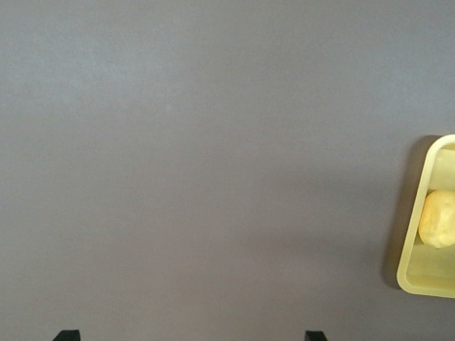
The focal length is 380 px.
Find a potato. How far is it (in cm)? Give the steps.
Location: (444, 209)
Endpoints: (436, 248), (449, 191)
Apparent size = sqrt((449 - 436)^2 + (248 - 191)^2) = 58 px
Actual size: about 8.9 cm
Depth = focal length * actual size / apparent size = 380 * 8.9 / 58 = 58.3 cm
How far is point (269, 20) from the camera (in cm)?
54.6
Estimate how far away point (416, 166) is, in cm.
58.9
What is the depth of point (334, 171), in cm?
59.6
